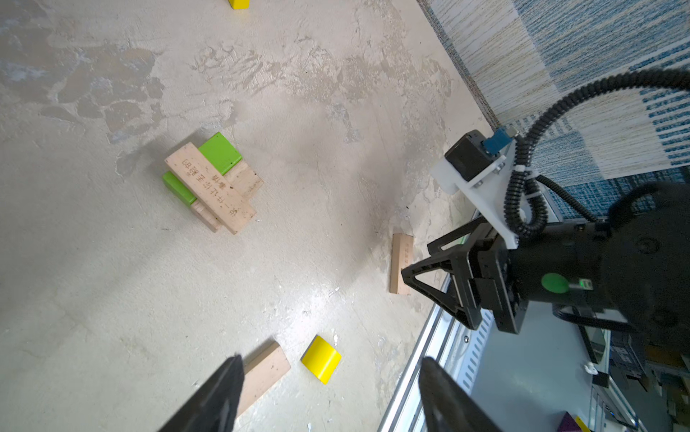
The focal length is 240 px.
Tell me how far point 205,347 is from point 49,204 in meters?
0.16

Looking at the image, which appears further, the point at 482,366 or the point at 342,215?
the point at 482,366

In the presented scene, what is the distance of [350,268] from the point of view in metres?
0.30

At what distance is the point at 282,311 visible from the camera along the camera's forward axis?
25.3 cm

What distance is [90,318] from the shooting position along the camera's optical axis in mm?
184

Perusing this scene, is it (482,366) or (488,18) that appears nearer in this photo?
(482,366)

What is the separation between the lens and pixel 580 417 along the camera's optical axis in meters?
0.50

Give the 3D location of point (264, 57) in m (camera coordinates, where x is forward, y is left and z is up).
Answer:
(0.287, 0.079, 0.168)

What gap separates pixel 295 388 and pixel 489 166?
0.876ft

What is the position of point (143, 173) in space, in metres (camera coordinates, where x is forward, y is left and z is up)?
(0.214, 0.166, 0.028)

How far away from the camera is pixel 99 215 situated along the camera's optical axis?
0.641ft

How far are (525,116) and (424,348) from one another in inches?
19.85

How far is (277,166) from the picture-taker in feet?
0.90

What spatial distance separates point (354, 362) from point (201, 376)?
161 mm

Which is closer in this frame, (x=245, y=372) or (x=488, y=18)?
(x=245, y=372)

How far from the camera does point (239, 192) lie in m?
0.22

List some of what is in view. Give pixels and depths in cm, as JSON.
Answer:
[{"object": "lime-green brick", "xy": [220, 151], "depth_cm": 21.9}]

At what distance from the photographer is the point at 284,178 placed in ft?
0.91
